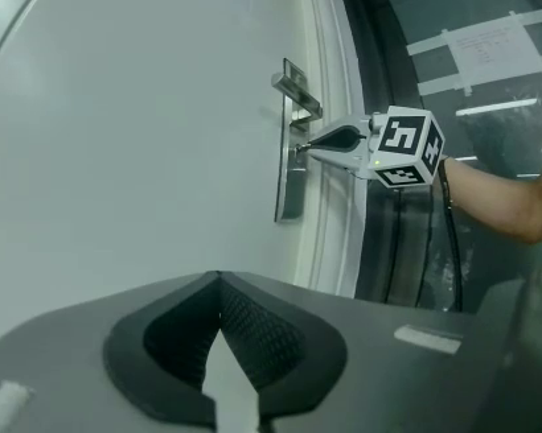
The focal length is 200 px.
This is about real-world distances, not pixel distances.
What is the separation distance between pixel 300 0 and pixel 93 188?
70.5 cm

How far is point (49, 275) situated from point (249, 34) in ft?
1.546

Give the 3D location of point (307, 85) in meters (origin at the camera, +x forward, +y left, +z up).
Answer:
(0.391, -0.095, 0.287)

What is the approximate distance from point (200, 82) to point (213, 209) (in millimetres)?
181

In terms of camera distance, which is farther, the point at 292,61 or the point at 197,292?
the point at 292,61

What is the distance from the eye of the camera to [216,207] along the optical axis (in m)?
0.267

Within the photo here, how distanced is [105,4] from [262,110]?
289mm

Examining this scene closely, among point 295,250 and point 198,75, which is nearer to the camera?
point 198,75

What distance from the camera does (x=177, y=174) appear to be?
22.1cm

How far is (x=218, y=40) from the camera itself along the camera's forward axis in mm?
228

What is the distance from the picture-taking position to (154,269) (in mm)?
216

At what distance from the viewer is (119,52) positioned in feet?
0.448

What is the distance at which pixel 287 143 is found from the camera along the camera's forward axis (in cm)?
35.0

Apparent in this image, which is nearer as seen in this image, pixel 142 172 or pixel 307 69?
pixel 142 172

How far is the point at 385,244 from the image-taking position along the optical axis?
588 mm

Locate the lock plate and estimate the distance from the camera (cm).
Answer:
(291, 172), 36.2 cm

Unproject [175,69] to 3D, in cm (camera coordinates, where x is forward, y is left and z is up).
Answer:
(19.1, 11.7, 19.1)

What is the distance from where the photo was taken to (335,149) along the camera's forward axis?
1.016 ft
